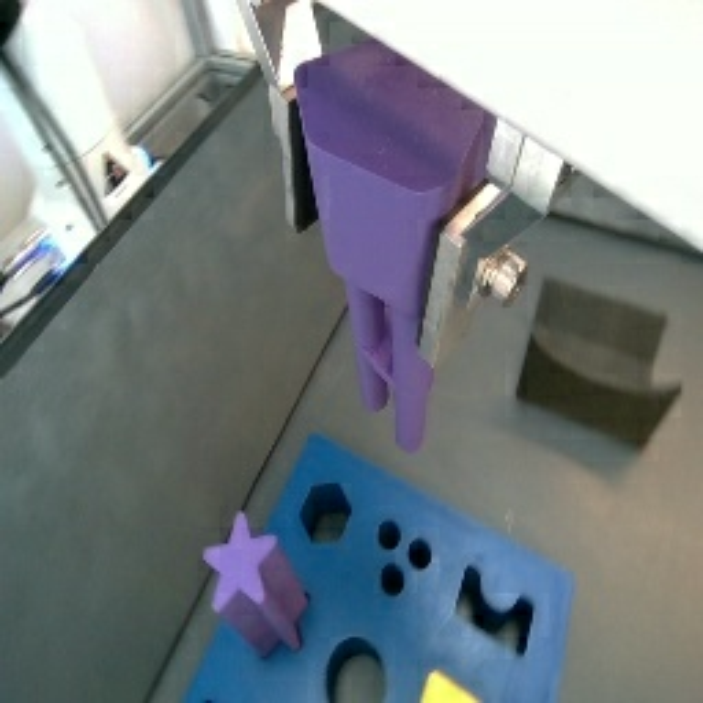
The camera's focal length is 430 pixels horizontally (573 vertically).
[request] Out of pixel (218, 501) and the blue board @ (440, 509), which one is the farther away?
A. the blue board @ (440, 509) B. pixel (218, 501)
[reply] B.
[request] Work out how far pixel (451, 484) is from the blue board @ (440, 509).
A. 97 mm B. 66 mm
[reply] B.
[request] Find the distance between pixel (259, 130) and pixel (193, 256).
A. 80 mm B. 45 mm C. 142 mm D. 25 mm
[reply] C.
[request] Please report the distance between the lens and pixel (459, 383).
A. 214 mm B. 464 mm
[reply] B.
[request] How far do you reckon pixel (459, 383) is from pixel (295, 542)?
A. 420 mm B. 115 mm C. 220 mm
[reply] C.
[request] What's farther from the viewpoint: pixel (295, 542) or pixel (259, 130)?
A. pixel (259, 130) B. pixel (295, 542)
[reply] A.
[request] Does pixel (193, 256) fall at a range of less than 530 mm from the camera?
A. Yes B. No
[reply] A.
